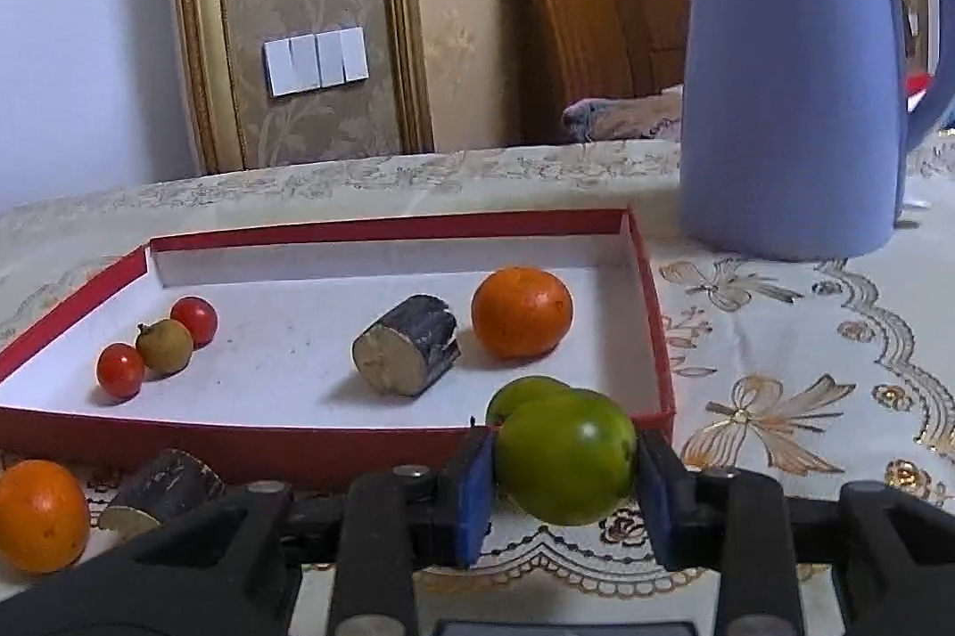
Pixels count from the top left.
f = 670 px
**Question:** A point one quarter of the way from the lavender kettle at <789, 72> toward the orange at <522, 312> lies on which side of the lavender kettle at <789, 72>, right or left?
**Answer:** left

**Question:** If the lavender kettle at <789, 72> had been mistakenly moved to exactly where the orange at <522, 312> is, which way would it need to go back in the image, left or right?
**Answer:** right

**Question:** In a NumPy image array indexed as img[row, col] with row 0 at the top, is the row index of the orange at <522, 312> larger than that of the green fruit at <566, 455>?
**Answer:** no

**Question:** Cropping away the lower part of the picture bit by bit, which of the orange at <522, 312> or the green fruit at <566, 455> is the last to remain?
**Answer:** the orange

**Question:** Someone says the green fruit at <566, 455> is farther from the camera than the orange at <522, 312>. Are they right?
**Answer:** no

